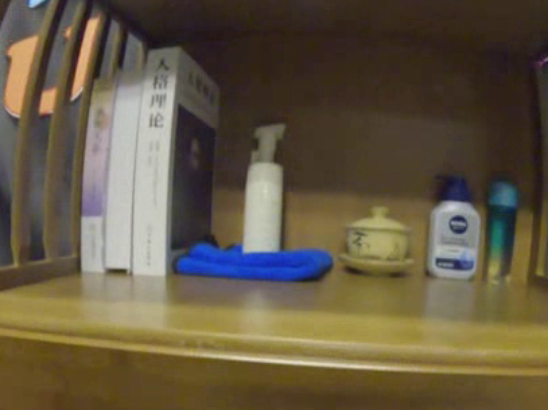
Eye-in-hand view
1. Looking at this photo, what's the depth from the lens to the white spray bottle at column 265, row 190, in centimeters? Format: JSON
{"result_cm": 51.0}
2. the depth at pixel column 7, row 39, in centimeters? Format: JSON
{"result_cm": 94.9}
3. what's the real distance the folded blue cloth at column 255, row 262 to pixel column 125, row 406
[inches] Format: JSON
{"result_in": 9.4}
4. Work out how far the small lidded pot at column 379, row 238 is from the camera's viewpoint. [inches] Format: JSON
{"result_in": 18.2}
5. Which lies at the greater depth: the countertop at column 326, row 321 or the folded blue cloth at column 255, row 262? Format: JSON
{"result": "folded blue cloth"}
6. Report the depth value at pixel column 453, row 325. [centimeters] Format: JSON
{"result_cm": 23.2}
